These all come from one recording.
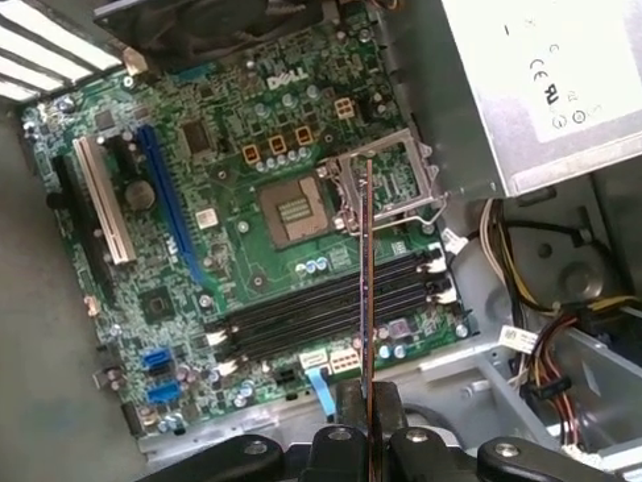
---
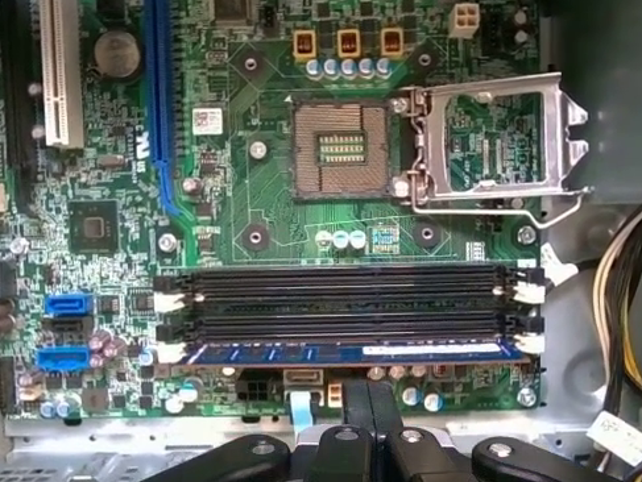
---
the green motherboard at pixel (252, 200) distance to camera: 229 mm.
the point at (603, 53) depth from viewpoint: 186 mm.
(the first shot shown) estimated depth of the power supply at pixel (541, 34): 194 mm.
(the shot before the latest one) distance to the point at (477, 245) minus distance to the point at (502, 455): 244 mm.
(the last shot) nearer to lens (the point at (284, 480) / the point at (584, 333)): The point at (284, 480).
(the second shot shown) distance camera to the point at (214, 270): 228 mm.
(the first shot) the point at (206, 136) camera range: 347 mm.
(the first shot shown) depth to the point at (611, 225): 341 mm.
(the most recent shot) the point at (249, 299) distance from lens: 227 mm.
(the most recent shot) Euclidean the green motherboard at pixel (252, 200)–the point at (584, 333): 164 mm.
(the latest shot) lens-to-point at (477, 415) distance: 242 mm.
